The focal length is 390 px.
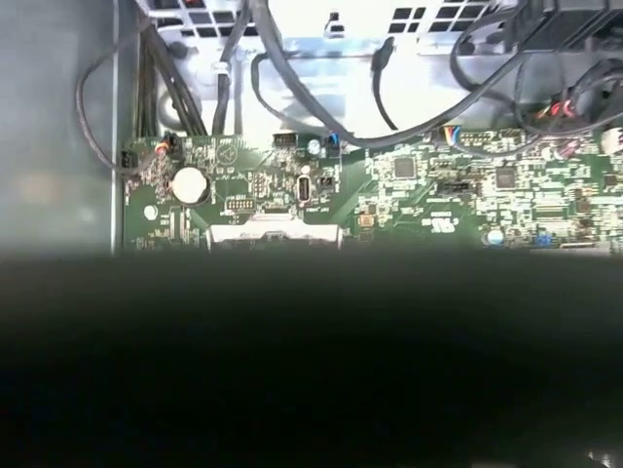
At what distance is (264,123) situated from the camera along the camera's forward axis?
0.239 metres

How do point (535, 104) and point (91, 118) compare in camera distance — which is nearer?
point (91, 118)

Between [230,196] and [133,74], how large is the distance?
101 millimetres

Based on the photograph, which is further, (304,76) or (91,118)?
(304,76)

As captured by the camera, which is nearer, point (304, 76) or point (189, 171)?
point (189, 171)

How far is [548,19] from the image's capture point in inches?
6.13

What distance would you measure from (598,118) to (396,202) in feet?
0.436

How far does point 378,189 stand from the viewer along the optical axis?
22.2cm

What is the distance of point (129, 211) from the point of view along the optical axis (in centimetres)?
22.2

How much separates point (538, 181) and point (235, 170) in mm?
175

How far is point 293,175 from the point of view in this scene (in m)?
0.223

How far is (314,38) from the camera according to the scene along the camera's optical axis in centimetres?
14.6

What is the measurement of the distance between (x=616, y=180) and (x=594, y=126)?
3.7cm

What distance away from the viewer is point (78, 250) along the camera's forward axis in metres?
0.183

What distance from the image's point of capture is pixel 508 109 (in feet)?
0.765

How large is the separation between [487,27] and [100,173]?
238mm

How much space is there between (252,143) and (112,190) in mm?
83

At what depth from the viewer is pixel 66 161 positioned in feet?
0.567

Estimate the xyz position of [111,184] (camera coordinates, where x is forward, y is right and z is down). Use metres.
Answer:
(0.215, -0.111, -0.030)

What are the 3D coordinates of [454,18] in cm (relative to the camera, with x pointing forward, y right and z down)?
(22.0, 8.3, -12.6)

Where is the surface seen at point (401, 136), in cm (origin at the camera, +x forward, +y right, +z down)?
(21.4, 5.1, -5.7)
